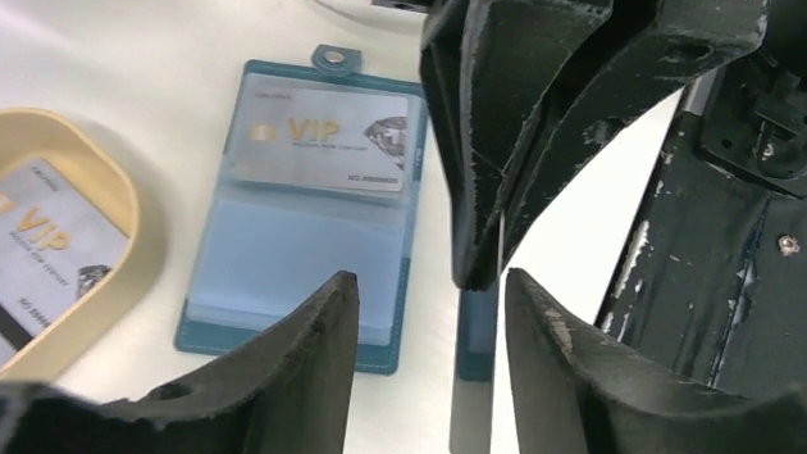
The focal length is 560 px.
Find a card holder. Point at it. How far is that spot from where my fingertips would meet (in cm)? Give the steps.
Where the fingertips would meet: pixel (430, 282), depth ≈ 14.9 cm
Card holder: pixel (285, 269), depth ≈ 26.3 cm
Ahead = object depth - fingertip depth = 26.3 - 14.9 = 11.4 cm
Right of the fingertips ≈ -7.1 cm
Down from the fingertips ≈ 0.8 cm
Total distance = sqrt(ahead^2 + right^2 + down^2) = sqrt(11.4^2 + (-7.1)^2 + 0.8^2) = 13.5 cm
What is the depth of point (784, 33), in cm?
31.0
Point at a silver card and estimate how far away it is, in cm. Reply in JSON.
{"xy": [327, 135], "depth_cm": 28.8}
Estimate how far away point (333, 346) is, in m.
0.110
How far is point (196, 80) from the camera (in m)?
0.303
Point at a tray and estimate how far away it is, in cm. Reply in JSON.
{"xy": [135, 231], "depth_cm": 23.0}
